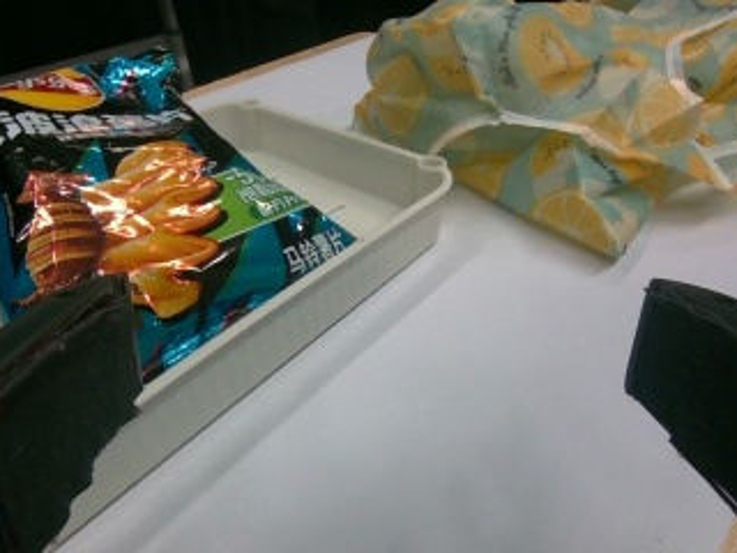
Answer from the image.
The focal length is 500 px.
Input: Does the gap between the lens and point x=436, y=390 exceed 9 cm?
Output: Yep.
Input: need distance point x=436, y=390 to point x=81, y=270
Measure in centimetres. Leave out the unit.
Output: 14.9
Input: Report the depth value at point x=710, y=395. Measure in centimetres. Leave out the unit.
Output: 7.4
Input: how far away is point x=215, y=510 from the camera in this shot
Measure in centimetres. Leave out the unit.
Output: 17.4
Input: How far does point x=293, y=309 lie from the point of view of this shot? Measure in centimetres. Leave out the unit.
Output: 21.0
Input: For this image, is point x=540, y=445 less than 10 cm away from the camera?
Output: Nope.
